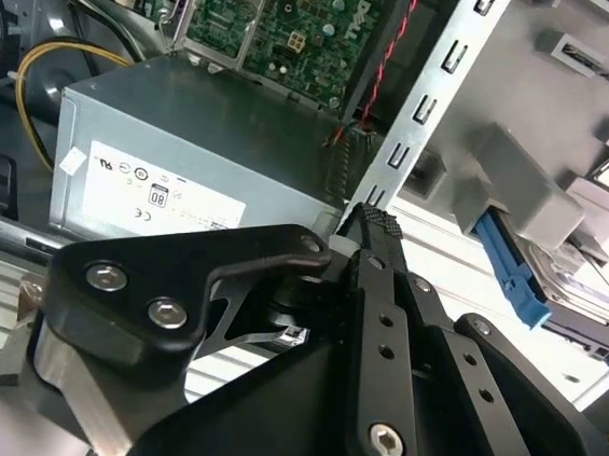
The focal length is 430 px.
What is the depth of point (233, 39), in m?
0.302
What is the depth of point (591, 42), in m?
0.301
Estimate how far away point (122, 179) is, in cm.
21.2
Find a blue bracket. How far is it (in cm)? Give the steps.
Location: (513, 275)
Edges: (497, 277), (525, 263)
Span in the image = √((525 − 497)² + (277 − 263)²) = 31 px
Real span ≈ 2.1 cm
Distance = focal length × real span / span in the image = 430 × 2.1 / 31 = 29.1 cm
